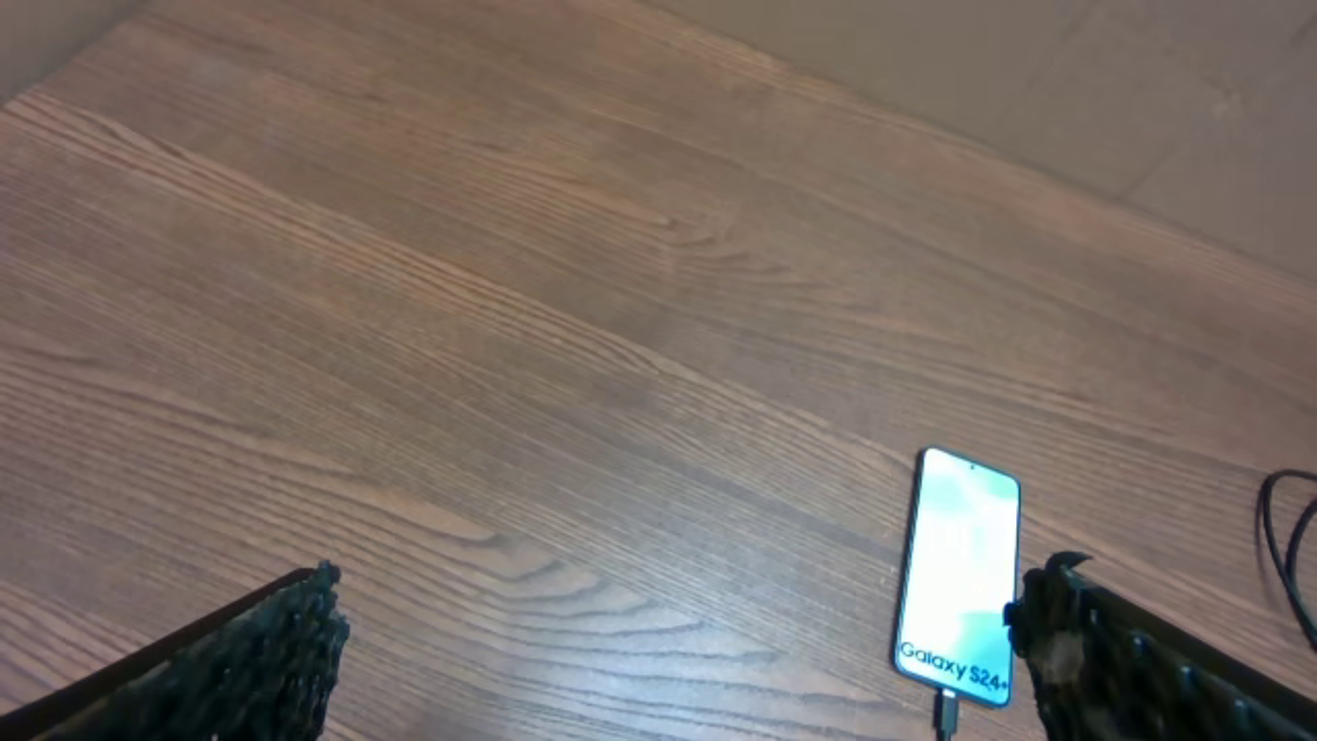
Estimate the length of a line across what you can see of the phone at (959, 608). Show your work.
Actual span ≈ 15.4 cm
Edge pixels: (949, 688), (978, 464)
Span in the image = √((978 - 949)² + (688 - 464)²) = 226 px
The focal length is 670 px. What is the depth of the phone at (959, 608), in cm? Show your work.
Depth = focal length × actual span / span in the image = 670 × 15.4 / 226 = 45.7 cm
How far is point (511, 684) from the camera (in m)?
0.365
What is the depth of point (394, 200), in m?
0.502
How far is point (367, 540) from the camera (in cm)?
38.6
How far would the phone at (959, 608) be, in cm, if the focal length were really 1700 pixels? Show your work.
Depth = focal length × actual span / span in the image = 1700 × 15.4 / 226 = 115.8 cm
